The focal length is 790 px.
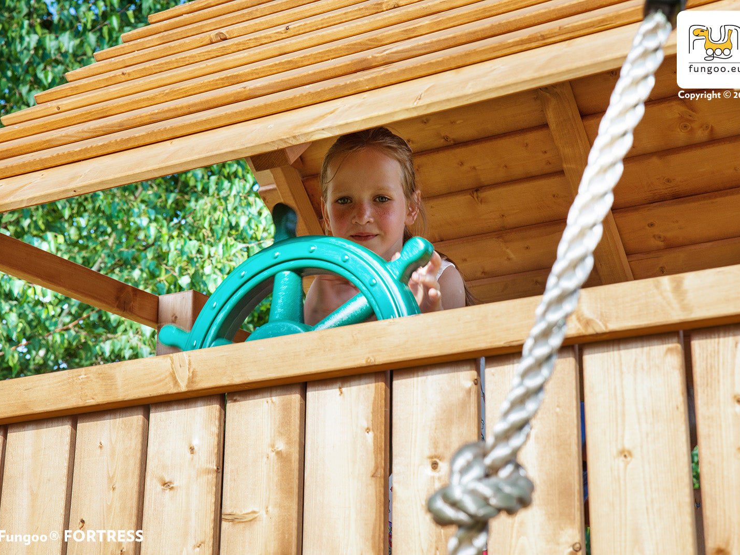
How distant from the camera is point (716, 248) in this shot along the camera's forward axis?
2851mm

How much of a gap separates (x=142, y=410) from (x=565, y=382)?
82 cm

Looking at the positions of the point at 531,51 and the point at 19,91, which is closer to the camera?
the point at 531,51

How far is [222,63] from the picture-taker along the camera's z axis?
74.2 inches

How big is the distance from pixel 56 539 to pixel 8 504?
0.15m

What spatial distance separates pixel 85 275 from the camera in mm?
2862

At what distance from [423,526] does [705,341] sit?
512 mm

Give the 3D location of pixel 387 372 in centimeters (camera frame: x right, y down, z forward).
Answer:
(3, 17, 136)

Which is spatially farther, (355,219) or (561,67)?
(355,219)

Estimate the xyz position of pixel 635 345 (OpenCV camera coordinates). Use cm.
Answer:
(40, 10, 119)

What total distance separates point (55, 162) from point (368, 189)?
94 centimetres

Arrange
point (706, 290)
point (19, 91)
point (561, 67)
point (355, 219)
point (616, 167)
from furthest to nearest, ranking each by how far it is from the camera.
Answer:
point (19, 91) → point (355, 219) → point (561, 67) → point (706, 290) → point (616, 167)

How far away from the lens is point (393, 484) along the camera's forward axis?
1.30m

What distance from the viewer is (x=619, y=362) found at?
1.19 metres

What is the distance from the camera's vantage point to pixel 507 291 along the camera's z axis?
313 centimetres

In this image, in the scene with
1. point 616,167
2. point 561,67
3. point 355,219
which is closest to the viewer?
point 616,167

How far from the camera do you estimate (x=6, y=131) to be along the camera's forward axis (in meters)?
1.99

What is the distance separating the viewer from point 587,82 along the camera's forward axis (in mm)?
2536

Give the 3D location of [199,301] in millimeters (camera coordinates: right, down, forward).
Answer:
(-650, 93, 3009)

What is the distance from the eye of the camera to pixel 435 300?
5.98 feet

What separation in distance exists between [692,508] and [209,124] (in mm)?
1173

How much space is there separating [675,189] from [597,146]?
239cm

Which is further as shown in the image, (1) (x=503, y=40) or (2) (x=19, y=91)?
(2) (x=19, y=91)
